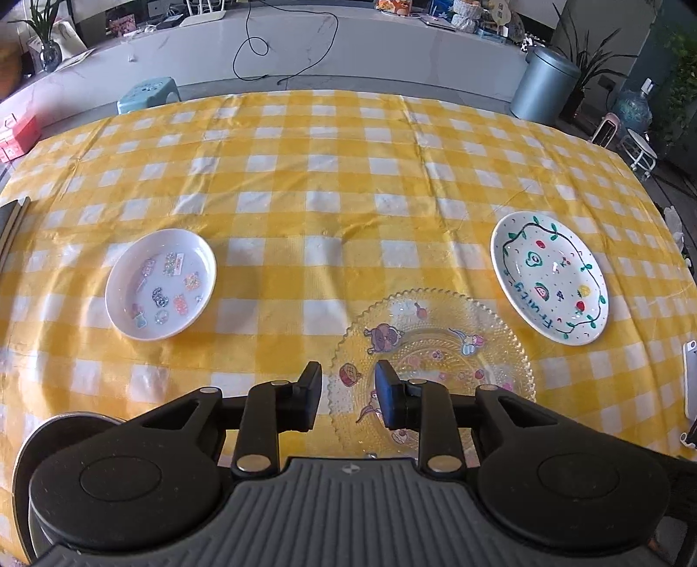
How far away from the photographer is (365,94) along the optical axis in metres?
0.397

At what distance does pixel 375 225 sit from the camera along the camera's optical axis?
0.276m

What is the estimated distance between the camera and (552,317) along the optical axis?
24.4 centimetres

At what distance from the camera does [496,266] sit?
252 mm

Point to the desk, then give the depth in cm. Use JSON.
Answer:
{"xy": [305, 174], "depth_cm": 29.9}

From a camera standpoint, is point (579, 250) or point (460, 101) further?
point (460, 101)

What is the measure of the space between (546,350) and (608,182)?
39.1 cm

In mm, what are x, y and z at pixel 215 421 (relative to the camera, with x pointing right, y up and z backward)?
(-38, -37, -81)

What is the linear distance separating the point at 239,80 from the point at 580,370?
1514 mm

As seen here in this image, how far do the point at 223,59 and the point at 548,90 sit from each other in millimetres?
1432

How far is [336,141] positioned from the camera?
330mm

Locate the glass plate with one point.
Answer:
(435, 362)

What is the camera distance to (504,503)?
0.044 meters

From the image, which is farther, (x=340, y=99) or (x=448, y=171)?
(x=340, y=99)

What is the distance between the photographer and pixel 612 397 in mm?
216

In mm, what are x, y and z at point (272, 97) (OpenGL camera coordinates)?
(-104, 260, -373)

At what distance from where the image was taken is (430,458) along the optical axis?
0.202 feet

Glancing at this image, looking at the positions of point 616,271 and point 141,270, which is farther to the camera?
point 616,271

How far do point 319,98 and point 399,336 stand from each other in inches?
13.30
